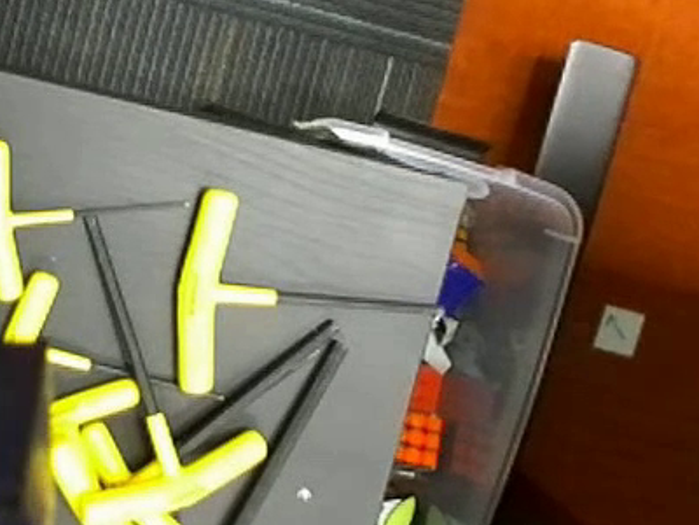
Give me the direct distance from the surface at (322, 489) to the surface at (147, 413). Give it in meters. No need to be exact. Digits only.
0.1
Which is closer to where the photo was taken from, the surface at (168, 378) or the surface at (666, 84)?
surface at (168, 378)
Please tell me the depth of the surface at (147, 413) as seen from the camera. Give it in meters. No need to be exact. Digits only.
0.6
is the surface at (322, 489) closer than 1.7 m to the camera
yep
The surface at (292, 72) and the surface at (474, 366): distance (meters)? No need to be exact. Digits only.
0.4
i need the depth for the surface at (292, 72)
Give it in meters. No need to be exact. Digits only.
1.5
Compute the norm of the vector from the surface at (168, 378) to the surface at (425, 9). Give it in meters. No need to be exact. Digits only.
0.9
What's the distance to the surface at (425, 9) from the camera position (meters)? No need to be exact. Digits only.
1.5
